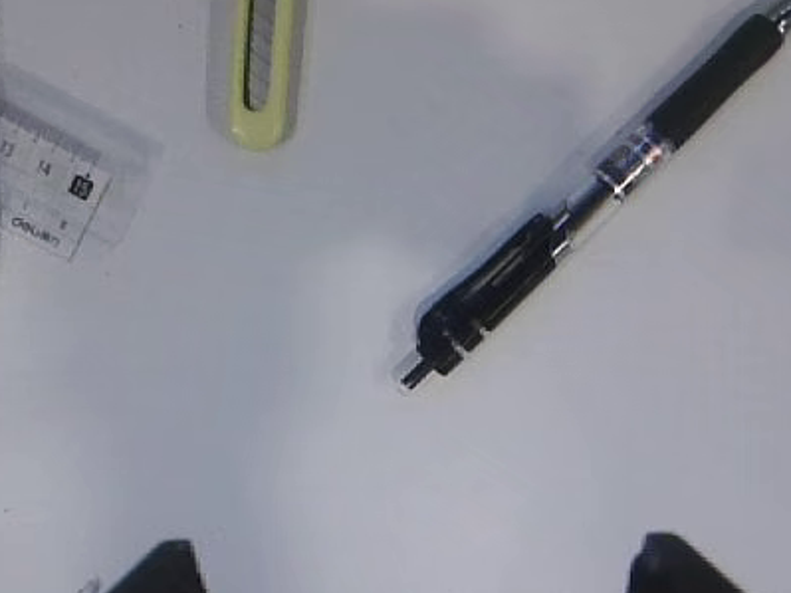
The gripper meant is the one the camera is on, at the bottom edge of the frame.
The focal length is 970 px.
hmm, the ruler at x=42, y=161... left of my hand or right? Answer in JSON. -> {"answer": "left"}
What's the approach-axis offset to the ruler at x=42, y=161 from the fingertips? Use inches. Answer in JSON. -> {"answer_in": 5.8}
